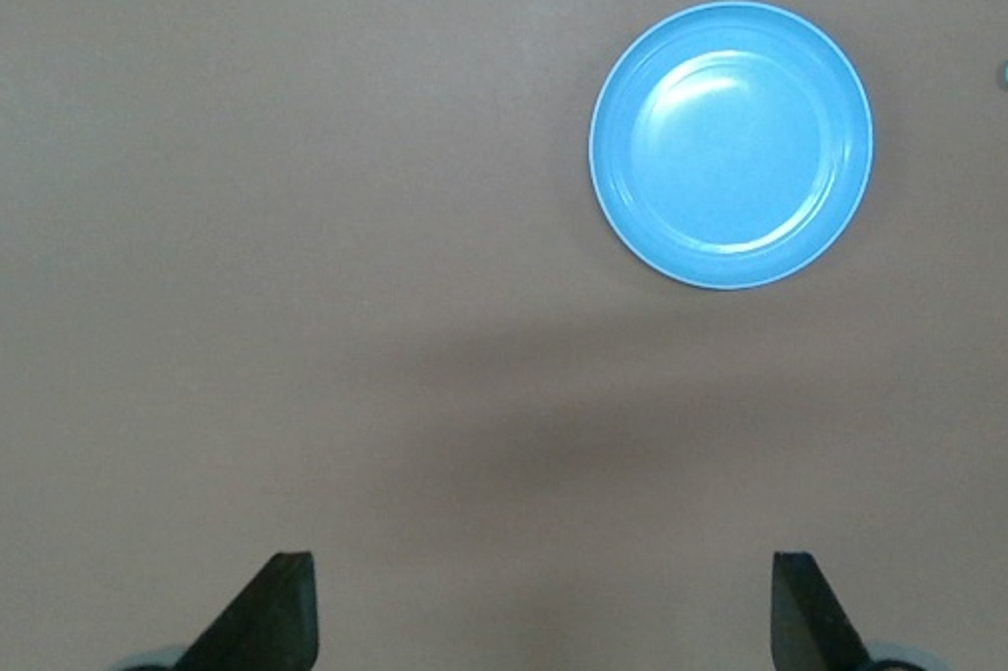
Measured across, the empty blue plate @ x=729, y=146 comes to 199 mm.
